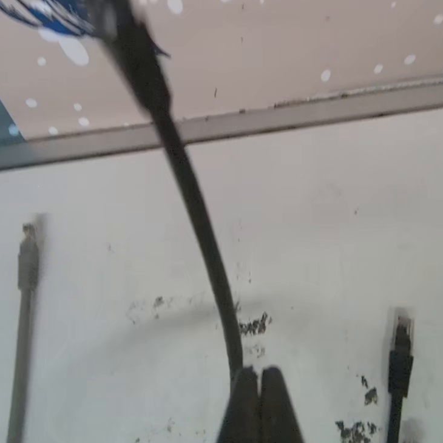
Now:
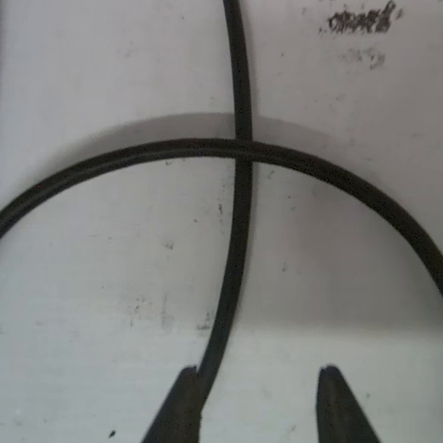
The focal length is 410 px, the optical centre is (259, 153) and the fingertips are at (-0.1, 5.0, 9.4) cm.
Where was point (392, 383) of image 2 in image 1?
out of view
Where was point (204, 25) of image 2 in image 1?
[159, 345]
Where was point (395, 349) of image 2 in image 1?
out of view
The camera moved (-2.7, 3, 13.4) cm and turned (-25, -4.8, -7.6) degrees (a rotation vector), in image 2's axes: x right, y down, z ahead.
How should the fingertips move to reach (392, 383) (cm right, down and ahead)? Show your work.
Same point in image 1: out of view, so can't triangulate
Estimated depth ≈ 13.4 cm
Right of the camera ≈ 4.4 cm
Down from the camera ≈ 7.1 cm
From the fingertips = (right, down, depth) − fingertips = (4.4, 7.1, 13.4) − (-0.1, 5.0, 9.4) = (4.5, 2.1, 4.0) cm
Between the fingers? no
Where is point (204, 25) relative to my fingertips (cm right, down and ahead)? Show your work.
Same point in image 1: (159, 345)
Lens distortion: small, but non-square pixels can throw off triangulation
Estimated depth ≈ 15.3 cm
Right of the camera ≈ -2.1 cm
Down from the camera ≈ -4.4 cm
From the fingertips = (right, down, depth) − fingertips = (-2.1, -4.4, 15.3) − (-0.1, 5.0, 9.4) = (-2.0, -9.4, 5.9) cm
Between the fingers? no
